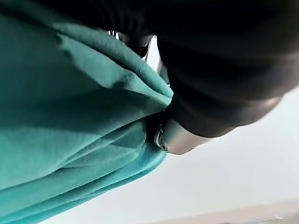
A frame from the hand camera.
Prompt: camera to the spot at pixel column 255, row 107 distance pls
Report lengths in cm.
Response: Roughly 6.8cm.

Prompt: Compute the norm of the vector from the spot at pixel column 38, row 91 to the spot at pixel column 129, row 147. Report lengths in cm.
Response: Roughly 4.3cm.

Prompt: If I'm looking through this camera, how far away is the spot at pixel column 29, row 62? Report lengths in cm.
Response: Roughly 7.5cm.

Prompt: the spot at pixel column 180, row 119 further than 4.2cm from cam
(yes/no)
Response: Yes.

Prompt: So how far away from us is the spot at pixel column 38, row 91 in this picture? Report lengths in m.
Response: Roughly 0.080m.

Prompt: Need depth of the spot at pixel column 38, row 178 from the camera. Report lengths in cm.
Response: Roughly 8.2cm.

